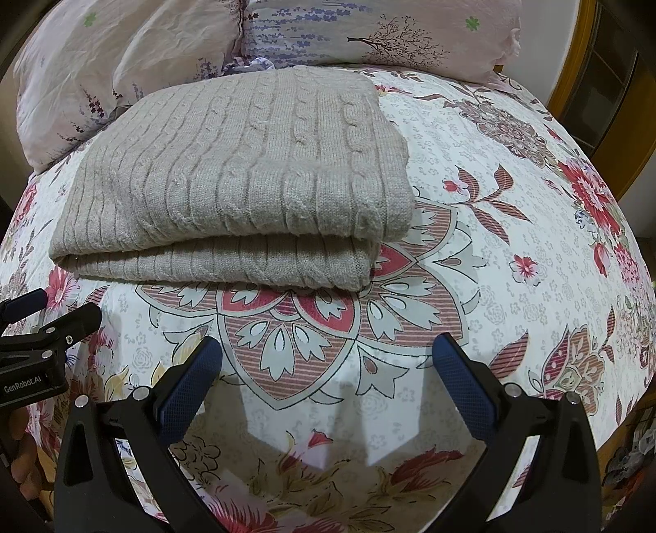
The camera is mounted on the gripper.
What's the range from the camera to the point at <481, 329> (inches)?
4.2 in.
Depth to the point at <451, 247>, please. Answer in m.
0.126 m.
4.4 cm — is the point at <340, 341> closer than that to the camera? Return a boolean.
False
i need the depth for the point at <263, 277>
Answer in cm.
10.8 cm.
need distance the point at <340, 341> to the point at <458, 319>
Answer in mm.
58 mm.
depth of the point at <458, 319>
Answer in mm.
108 mm.
